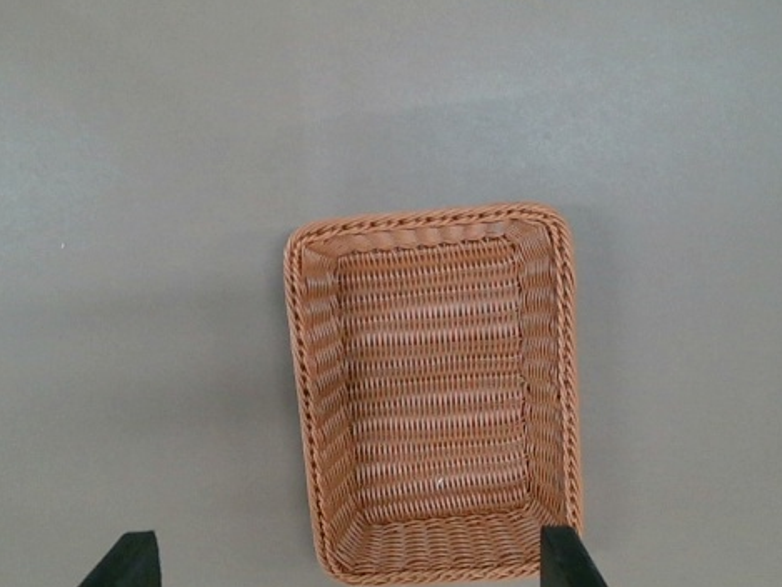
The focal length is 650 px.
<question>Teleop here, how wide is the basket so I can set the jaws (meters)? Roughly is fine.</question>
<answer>0.24</answer>
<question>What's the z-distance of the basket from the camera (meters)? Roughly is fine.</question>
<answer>0.61</answer>
